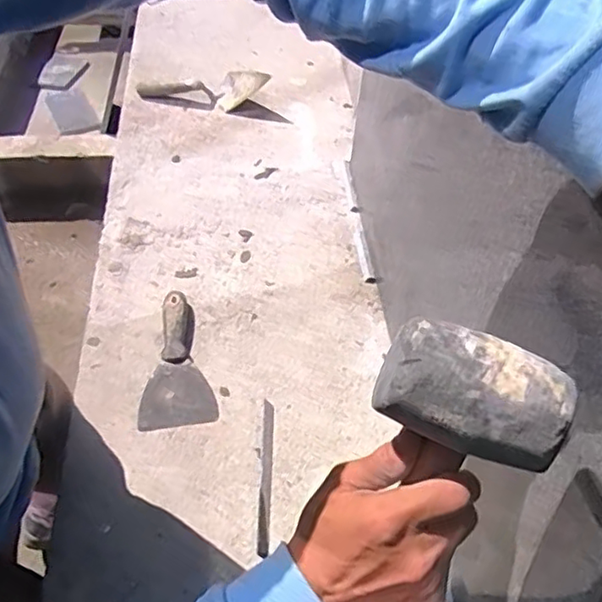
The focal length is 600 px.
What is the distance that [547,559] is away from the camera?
671 mm

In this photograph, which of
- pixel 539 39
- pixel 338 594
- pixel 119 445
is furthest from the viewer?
pixel 119 445

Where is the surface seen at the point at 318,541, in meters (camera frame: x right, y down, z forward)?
(0.010, 0.135, 0.340)

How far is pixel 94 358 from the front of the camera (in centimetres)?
80.7

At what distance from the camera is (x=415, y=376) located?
298mm

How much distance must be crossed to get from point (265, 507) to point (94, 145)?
170.2cm

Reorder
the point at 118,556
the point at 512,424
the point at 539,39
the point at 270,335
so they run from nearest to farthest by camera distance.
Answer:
the point at 539,39
the point at 512,424
the point at 118,556
the point at 270,335

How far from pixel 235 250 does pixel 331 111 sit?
0.434 meters

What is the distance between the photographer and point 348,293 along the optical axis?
2.955ft

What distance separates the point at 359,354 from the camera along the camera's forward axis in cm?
83.2

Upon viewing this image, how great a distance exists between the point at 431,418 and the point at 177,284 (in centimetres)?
65.9

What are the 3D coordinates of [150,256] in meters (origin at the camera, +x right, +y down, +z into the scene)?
(-0.236, -0.069, 0.942)

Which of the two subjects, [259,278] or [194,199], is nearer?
[259,278]

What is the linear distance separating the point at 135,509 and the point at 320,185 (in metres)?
0.629

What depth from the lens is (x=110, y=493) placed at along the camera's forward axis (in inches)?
27.37

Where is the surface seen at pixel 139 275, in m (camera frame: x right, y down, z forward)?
(-0.244, -0.039, 0.913)

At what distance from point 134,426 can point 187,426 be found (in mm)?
65

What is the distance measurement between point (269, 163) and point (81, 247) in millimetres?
1209

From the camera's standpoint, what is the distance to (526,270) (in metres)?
0.434

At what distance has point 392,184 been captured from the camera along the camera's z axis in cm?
104.6

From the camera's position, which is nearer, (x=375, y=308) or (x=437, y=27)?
(x=437, y=27)

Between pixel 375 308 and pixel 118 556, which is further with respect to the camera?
pixel 375 308

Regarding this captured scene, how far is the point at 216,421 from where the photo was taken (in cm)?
75.7
